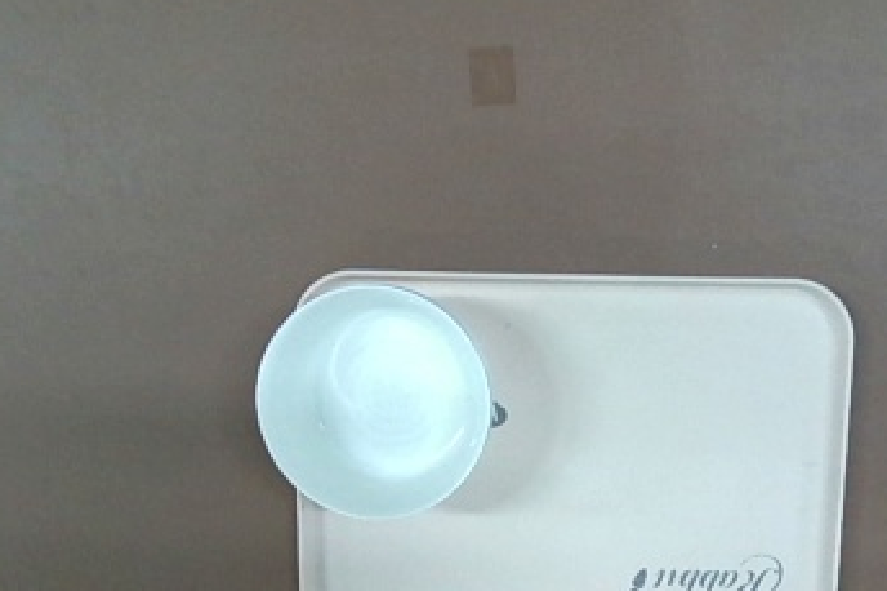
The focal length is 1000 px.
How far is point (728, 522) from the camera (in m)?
0.569
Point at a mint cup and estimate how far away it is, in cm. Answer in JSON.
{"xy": [375, 388], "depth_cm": 54.5}
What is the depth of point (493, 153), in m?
0.538
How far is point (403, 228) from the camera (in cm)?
54.6
